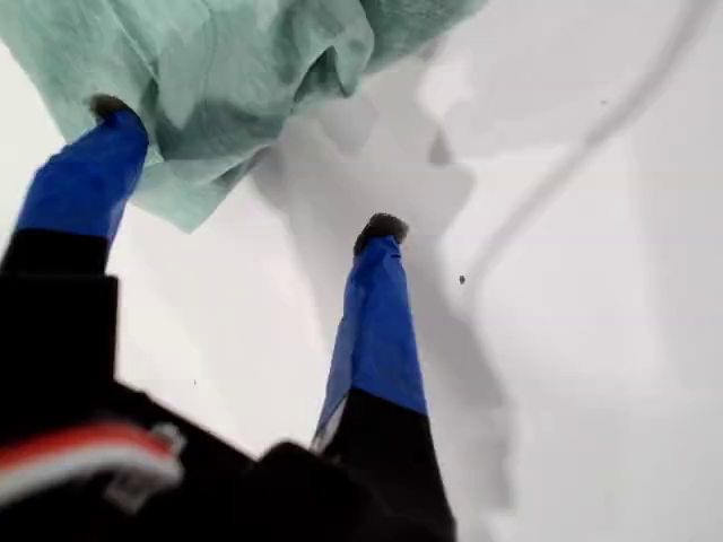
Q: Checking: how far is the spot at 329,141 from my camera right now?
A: Roughly 7.7 in
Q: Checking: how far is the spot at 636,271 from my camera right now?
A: Roughly 7.3 in
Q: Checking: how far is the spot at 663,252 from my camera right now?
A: Roughly 7.1 in
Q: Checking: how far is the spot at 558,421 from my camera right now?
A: Roughly 8.6 in
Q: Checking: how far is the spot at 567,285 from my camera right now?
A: Roughly 7.6 in
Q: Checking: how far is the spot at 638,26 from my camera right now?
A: Roughly 6.1 in
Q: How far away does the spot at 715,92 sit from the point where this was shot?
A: Roughly 6.2 in
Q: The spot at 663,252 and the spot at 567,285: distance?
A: Roughly 1.2 in
